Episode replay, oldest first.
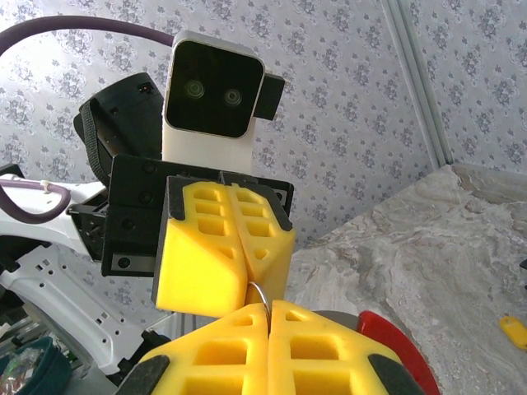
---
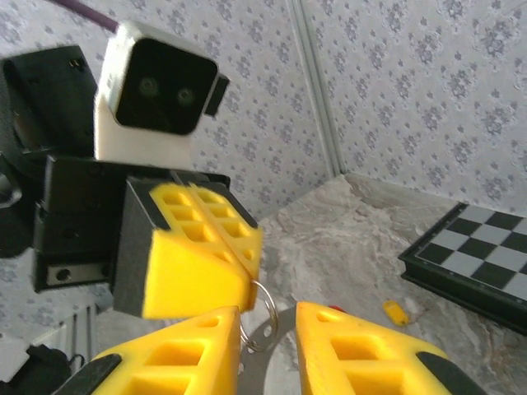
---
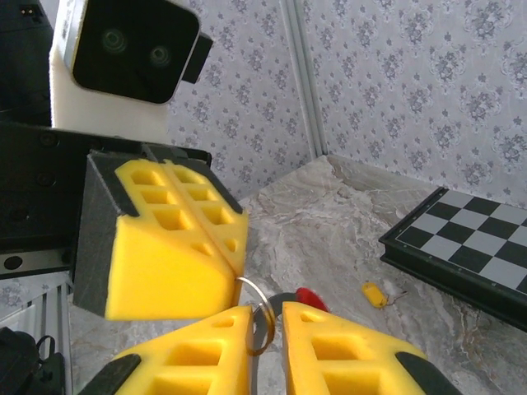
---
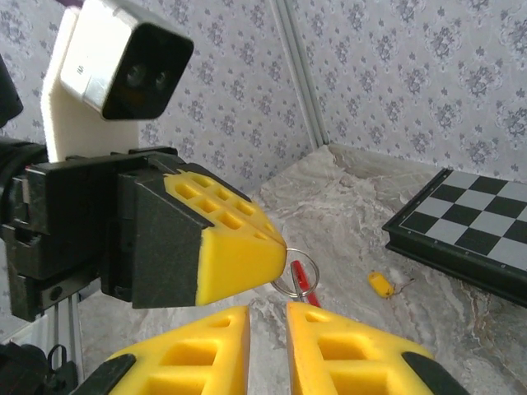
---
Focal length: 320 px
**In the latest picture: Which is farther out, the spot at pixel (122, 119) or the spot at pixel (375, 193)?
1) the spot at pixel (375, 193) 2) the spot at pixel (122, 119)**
1)

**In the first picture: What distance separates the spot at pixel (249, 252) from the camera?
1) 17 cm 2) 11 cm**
2)

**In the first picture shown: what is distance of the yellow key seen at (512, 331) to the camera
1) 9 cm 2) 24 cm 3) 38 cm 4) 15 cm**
3)

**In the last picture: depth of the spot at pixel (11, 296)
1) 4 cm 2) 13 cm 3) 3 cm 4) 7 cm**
2)

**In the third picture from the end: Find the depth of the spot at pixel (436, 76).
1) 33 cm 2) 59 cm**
2)

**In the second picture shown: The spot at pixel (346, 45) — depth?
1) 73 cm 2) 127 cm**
1)

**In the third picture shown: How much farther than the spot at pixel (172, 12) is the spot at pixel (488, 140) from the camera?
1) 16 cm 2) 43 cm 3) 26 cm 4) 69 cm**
2)

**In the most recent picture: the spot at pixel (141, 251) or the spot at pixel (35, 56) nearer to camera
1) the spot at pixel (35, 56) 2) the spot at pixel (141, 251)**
2)

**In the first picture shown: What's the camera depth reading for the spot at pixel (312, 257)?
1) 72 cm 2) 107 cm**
1)

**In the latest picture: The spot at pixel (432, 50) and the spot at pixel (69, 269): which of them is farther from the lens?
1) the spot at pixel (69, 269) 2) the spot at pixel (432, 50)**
2)

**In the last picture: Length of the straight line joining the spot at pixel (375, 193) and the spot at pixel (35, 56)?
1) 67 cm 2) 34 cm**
1)

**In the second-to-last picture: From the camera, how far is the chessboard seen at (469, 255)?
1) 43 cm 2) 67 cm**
1)

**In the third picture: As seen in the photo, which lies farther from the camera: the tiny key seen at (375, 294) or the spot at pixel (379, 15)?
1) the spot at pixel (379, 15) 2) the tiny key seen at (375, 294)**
1)

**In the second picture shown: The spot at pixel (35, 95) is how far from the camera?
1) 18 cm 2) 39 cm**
1)

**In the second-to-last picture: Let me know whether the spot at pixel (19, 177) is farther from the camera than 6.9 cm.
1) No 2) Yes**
2)

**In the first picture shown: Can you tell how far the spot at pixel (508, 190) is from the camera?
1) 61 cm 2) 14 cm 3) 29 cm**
1)

